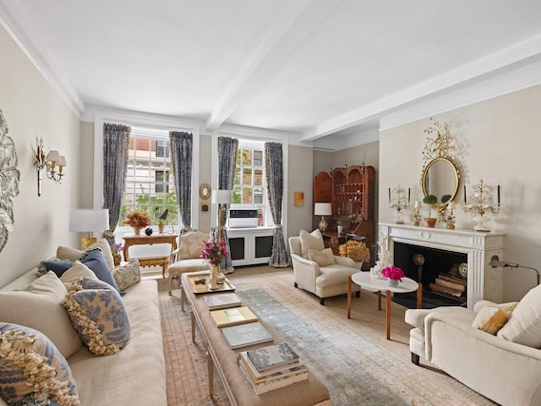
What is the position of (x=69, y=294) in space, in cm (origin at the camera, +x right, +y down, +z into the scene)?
(-125, 57, 166)

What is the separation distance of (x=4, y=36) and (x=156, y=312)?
8.24 feet

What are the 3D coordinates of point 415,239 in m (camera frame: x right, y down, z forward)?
(2.04, 0.51, 3.85)

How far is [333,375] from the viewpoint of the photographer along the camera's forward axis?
2.23 meters

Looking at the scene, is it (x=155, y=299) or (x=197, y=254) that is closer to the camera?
(x=155, y=299)

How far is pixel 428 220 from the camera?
12.3 feet

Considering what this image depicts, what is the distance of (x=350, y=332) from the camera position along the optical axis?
2.95 m

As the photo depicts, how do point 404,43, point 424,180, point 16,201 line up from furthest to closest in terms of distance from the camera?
1. point 424,180
2. point 404,43
3. point 16,201

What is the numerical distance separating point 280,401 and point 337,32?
9.37 ft

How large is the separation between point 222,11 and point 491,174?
3473 millimetres

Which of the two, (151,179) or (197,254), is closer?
(197,254)

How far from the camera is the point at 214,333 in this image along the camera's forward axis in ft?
6.21

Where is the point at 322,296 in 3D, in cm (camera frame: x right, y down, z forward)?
(70, 125, 367)

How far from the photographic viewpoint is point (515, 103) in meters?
3.11

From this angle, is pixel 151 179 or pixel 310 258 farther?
pixel 151 179

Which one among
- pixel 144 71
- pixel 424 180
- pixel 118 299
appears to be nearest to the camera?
pixel 118 299

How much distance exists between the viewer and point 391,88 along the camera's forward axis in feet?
12.5

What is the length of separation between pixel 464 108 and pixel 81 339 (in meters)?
4.70

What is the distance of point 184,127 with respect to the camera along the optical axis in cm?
519

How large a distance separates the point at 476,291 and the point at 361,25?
10.0 feet

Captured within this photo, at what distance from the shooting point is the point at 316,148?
668cm

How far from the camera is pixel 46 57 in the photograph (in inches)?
107

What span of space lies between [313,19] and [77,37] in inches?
88.3
